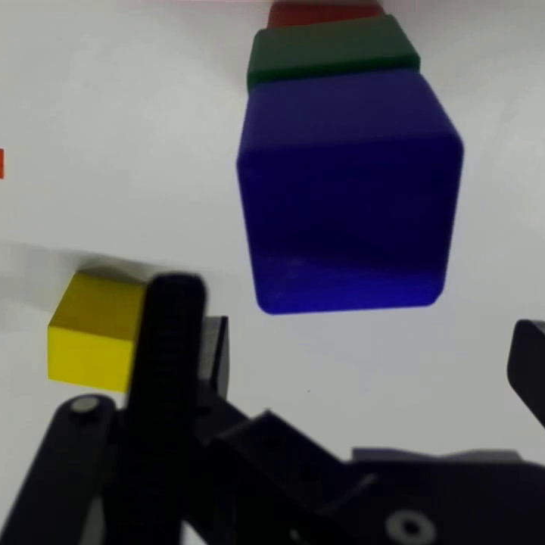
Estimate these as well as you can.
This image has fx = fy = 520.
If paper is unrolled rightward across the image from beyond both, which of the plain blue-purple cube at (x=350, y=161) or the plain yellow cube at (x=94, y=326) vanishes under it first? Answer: the plain yellow cube
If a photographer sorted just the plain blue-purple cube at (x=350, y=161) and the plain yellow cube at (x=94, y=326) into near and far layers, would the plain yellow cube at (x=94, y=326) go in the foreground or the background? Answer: the background
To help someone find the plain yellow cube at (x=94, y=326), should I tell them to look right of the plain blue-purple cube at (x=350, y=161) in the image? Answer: no
